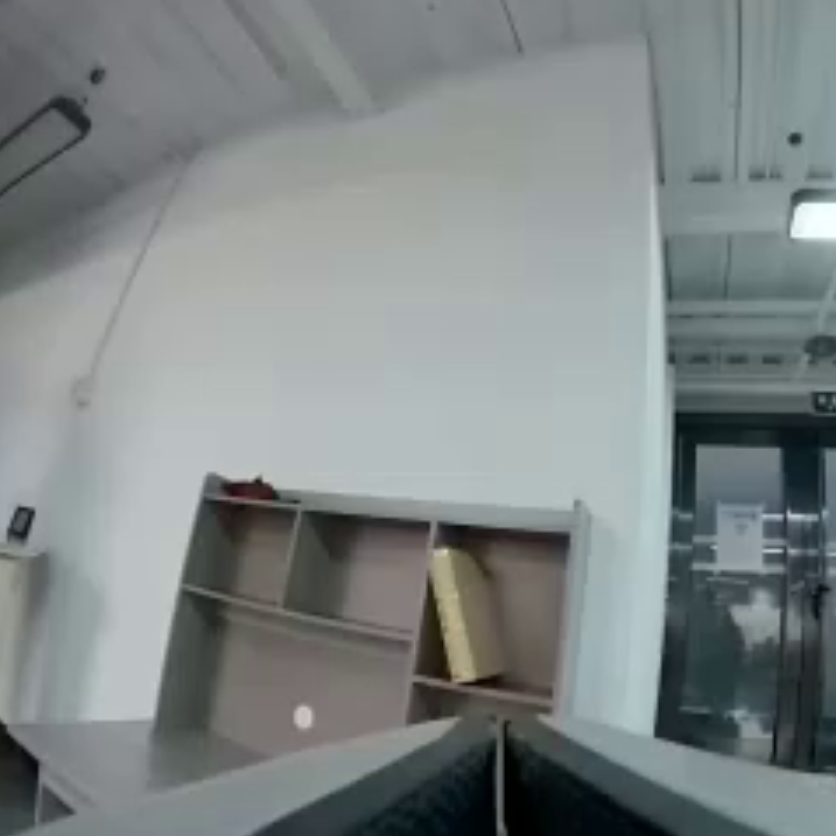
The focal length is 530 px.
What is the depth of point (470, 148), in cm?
143.5
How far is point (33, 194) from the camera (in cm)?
223.2
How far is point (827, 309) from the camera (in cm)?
227.1
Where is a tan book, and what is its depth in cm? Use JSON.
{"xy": [463, 592], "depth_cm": 89.1}
